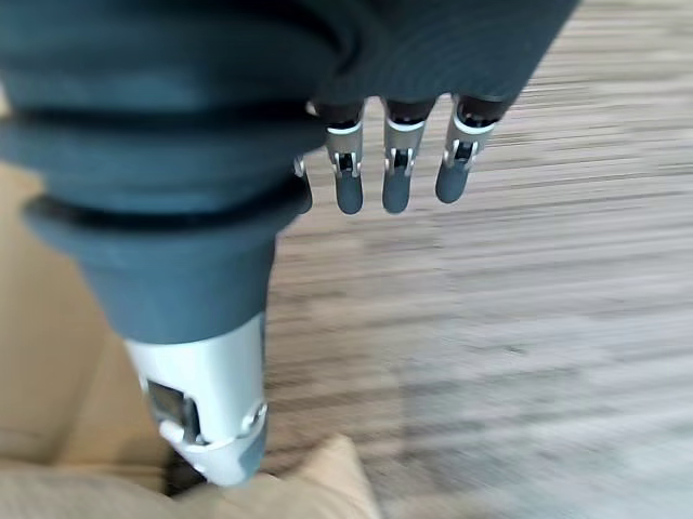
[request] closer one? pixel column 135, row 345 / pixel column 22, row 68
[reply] Pixel column 22, row 68
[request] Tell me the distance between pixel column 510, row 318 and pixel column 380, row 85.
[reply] 51.1 centimeters
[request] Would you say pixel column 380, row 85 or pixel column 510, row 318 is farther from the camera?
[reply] Pixel column 510, row 318
